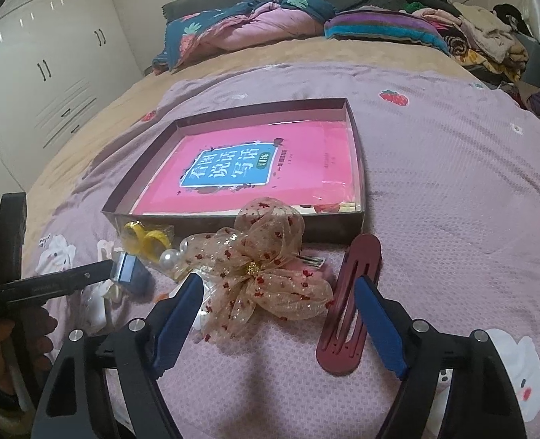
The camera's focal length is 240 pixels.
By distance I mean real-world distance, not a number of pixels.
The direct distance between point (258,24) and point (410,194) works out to one hundred twenty-five centimetres.
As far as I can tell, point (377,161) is twenty-five centimetres from the camera.
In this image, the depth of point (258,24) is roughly ninety-two centimetres.
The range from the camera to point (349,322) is fifteen centimetres.
